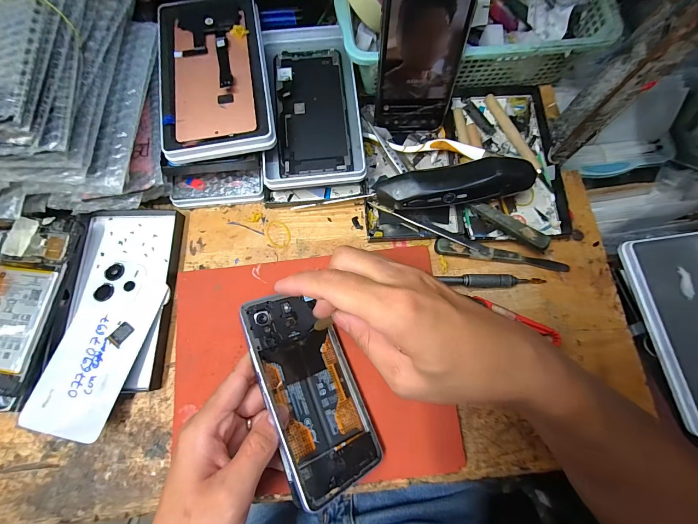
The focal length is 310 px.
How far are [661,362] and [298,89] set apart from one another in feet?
1.46

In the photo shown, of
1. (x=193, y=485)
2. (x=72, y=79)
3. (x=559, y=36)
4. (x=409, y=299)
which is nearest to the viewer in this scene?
(x=409, y=299)

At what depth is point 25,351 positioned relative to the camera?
0.918 feet

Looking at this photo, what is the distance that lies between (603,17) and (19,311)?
0.62m

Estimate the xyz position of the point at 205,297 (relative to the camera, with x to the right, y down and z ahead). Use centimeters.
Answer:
(-14.3, 3.5, 30.7)

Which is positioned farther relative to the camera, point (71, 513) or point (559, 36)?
point (559, 36)

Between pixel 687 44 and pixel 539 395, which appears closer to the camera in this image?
pixel 539 395

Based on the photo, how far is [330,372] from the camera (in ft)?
0.90

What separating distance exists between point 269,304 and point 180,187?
0.549 ft

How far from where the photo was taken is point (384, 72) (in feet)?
0.95

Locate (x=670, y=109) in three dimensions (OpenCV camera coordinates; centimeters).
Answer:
(44.1, -20.9, 41.4)

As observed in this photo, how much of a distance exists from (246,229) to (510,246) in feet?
0.91

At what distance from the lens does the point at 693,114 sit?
16.80 inches

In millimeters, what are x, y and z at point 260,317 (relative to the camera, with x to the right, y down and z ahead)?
(-77, 48, 268)

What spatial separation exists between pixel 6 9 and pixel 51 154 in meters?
0.10

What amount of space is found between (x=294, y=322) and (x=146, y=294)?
158 mm

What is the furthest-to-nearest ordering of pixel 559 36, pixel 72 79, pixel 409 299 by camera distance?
1. pixel 559 36
2. pixel 72 79
3. pixel 409 299

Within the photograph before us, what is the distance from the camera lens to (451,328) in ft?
0.55

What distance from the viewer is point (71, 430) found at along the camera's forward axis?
0.853 feet

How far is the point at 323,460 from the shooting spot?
0.24m

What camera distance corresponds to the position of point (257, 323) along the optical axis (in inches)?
10.37

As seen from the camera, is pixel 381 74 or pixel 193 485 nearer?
pixel 193 485

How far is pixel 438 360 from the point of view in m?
0.17
